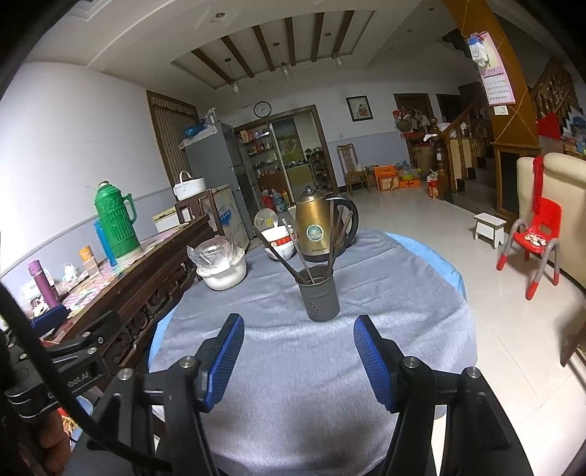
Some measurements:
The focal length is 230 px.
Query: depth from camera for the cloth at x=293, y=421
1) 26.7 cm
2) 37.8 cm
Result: 1
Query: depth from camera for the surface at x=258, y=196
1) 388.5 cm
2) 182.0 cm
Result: 1
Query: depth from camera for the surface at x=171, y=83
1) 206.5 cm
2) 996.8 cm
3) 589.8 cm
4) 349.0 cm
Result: 1
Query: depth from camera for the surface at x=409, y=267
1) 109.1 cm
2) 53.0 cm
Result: 2
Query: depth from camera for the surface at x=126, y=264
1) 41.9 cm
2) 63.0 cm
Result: 2
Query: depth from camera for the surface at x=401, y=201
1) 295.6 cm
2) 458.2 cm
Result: 1
